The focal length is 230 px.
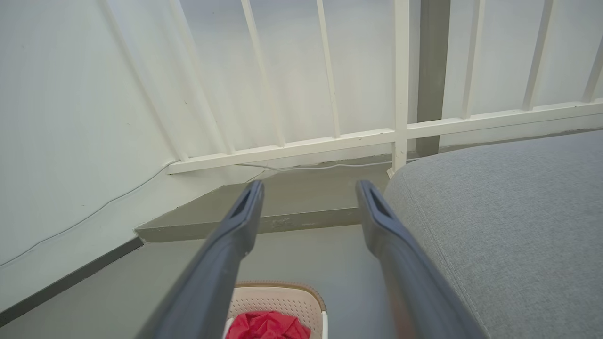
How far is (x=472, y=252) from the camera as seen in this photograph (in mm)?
247

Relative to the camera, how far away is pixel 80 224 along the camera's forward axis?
74.0cm

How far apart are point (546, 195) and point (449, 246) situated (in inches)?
5.27

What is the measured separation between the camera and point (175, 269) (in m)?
0.739

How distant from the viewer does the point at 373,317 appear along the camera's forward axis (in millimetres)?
501

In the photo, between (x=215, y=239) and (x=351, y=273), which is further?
(x=351, y=273)

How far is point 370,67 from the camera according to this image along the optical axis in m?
0.852

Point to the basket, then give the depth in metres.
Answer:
(282, 296), 0.479 metres

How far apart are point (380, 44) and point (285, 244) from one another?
2.520ft

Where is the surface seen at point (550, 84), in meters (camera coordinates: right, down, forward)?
(0.759, -0.258, 0.662)

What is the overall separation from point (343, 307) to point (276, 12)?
0.930 m

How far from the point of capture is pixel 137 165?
80.3 cm

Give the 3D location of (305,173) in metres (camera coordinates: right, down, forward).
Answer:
(0.016, 0.025, 0.984)

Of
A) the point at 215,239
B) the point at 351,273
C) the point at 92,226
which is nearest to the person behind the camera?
the point at 215,239

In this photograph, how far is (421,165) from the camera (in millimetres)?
415

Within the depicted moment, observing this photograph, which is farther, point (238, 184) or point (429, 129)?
point (238, 184)

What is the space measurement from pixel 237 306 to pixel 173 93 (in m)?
0.728

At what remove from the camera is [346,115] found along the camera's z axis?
0.953m
